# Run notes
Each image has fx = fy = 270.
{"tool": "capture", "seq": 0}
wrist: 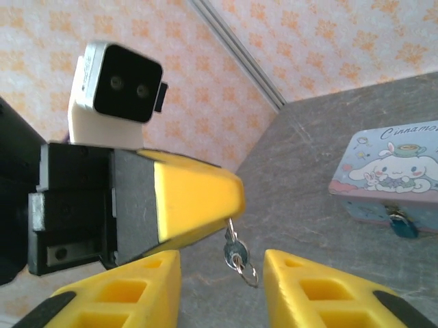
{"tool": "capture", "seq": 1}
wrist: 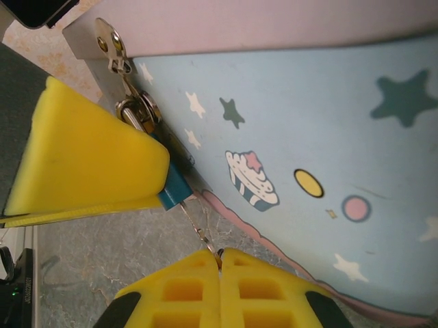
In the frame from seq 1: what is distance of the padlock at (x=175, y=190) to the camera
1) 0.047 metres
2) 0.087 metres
2
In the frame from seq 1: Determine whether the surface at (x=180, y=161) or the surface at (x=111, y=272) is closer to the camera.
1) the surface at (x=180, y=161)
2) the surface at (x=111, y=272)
1
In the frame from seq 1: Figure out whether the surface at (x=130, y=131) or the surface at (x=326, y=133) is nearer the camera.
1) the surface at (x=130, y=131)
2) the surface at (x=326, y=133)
2
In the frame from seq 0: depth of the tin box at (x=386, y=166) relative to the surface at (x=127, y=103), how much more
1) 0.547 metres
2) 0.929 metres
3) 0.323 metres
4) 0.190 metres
4
